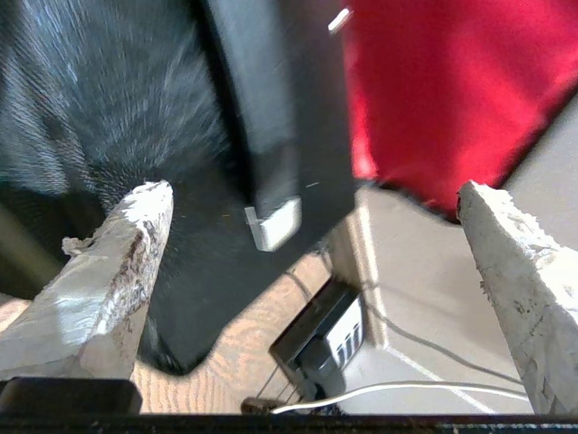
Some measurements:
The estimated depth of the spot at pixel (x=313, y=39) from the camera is 19cm.
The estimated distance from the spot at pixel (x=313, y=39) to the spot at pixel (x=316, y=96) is 3cm.
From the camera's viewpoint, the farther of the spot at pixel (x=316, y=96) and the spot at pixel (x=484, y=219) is the spot at pixel (x=316, y=96).
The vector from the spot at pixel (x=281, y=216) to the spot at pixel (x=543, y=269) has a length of 14cm.
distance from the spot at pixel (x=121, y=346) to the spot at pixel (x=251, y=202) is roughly 12cm
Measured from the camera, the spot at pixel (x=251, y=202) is 19cm away.
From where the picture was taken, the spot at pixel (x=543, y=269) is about 9cm away.
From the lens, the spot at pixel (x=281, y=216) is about 21cm away.
